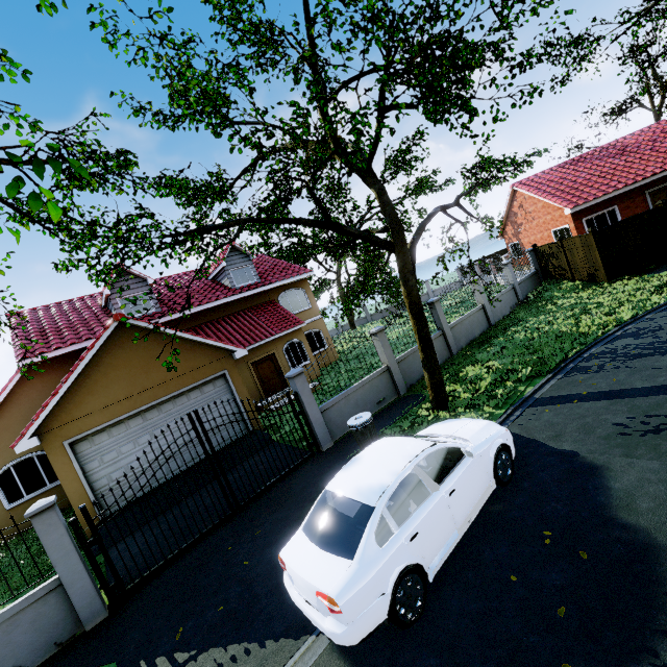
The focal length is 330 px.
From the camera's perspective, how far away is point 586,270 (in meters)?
16.5

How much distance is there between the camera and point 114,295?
53.1ft

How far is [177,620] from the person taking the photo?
5.49 meters

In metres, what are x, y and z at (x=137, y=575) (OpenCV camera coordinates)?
(-4.22, 5.21, 7.16)

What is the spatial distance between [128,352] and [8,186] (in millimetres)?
9921

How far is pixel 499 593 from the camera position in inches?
158

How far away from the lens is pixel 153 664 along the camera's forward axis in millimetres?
4859

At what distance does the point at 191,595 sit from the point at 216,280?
17757mm

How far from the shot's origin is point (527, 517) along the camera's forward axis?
4891 mm

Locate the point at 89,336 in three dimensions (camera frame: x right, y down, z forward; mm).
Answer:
(-10906, 116, 14883)

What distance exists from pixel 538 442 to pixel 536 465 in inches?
29.2

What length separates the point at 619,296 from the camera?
12.7m

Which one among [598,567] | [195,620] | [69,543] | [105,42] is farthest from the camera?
[105,42]

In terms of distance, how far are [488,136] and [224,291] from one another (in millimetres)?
15144

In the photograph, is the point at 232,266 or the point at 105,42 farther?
the point at 232,266

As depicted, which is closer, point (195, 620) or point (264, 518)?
point (195, 620)

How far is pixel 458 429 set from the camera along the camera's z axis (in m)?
6.20

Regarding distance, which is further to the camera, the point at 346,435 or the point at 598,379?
the point at 346,435

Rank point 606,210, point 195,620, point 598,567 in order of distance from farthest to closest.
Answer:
point 606,210 > point 195,620 > point 598,567

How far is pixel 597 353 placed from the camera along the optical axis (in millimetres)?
9172

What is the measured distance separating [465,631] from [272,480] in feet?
19.5

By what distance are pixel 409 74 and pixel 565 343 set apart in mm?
9212

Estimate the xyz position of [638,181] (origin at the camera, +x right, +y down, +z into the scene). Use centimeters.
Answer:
(1735, -863, 1898)
